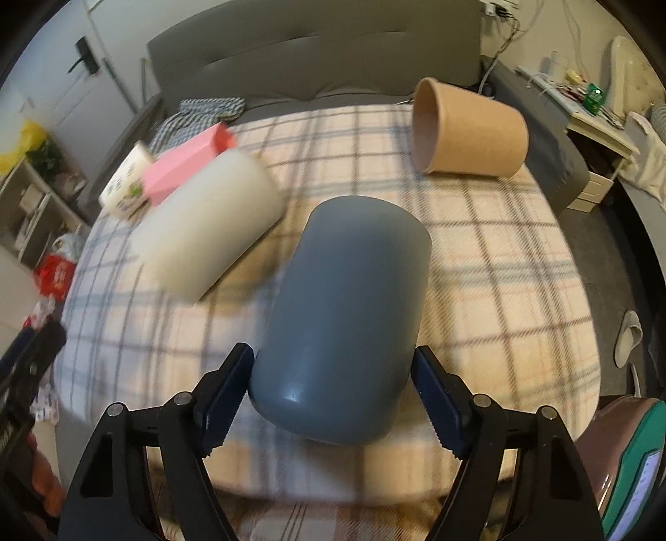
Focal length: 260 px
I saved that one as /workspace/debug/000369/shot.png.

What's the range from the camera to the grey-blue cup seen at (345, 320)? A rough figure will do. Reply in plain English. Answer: That's 9 centimeters.
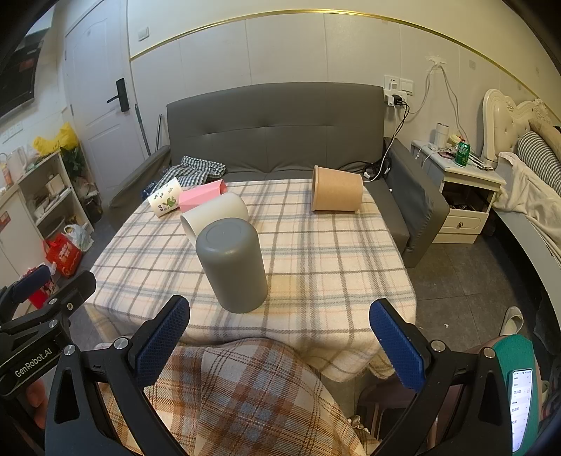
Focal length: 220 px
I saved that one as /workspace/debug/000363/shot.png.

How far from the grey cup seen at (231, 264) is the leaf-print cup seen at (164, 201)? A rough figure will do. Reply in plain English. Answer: Close to 32 centimeters.
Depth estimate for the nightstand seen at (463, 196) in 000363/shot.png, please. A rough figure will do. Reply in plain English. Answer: Close to 97 centimeters.
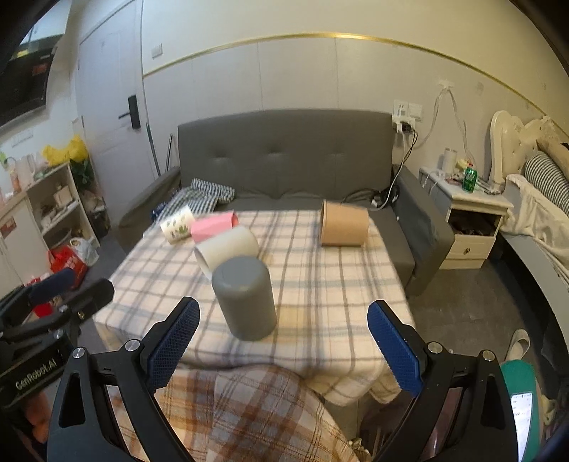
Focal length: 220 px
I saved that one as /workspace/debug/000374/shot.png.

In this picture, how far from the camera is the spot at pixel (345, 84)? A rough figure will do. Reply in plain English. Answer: Maybe 87 centimeters.
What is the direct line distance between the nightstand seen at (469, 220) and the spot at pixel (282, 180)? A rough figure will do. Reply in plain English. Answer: 119 centimeters or so.
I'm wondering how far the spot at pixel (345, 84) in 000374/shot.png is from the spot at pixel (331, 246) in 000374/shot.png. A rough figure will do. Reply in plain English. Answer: That's roughly 93 centimeters.
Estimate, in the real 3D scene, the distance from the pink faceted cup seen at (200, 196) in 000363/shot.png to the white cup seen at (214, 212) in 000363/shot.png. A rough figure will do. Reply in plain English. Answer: Close to 10 centimeters.
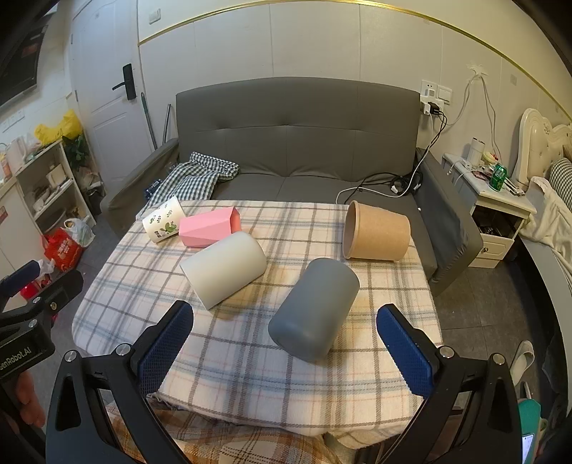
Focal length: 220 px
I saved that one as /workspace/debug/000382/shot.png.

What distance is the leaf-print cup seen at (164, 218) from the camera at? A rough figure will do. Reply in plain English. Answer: 35 centimeters, roughly.
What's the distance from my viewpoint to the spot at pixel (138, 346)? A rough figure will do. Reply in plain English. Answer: Estimated at 6 centimeters.
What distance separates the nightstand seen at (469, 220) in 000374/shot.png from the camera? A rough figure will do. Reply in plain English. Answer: It's roughly 100 centimeters from the lens.
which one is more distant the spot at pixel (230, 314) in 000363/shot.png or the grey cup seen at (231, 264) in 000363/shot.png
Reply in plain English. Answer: The spot at pixel (230, 314) in 000363/shot.png is more distant.
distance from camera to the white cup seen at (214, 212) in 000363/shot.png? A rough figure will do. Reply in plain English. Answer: The white cup seen at (214, 212) in 000363/shot.png sits about 33 centimeters away.
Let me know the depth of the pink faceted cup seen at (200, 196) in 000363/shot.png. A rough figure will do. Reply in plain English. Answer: 40 centimeters.
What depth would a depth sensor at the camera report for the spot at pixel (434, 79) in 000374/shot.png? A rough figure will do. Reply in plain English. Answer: It's roughly 72 centimeters from the lens.
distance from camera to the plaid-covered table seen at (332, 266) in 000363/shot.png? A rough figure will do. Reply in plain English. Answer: Depth: 31 centimeters.
